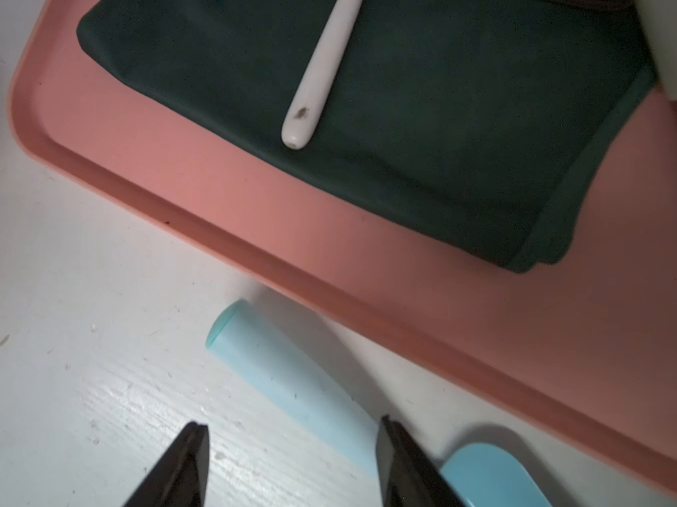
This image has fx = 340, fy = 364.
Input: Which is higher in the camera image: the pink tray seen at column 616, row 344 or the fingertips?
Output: The pink tray seen at column 616, row 344
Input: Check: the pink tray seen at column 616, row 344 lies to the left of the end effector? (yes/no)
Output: No
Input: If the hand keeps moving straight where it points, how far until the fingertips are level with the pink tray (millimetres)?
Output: Around 49 millimetres
